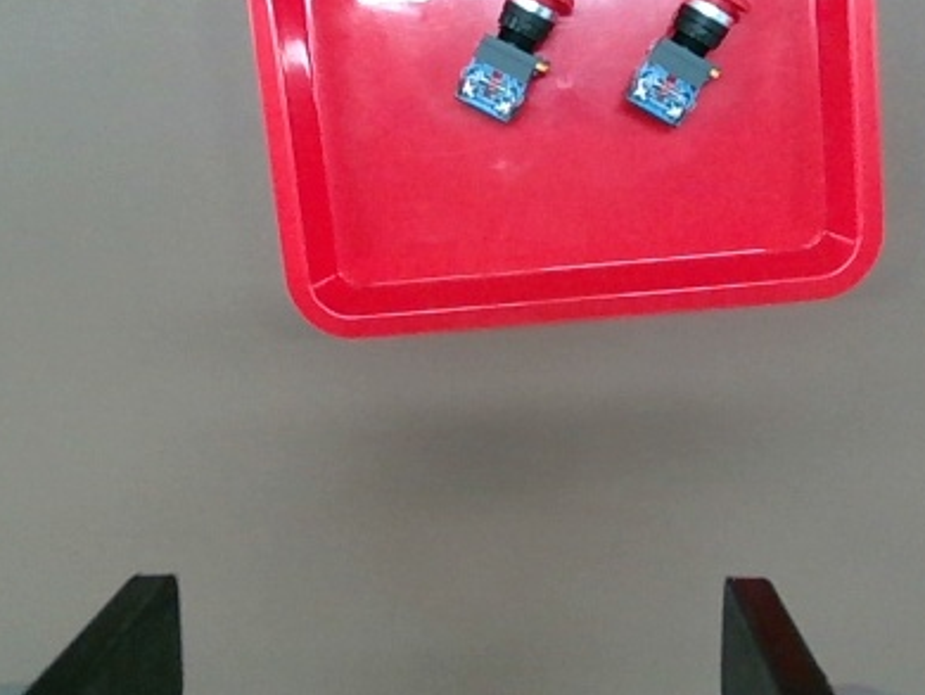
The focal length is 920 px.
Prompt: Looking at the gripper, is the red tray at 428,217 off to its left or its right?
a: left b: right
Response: a

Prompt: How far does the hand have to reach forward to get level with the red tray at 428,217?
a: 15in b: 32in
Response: a

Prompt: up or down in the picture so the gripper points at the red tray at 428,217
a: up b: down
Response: a

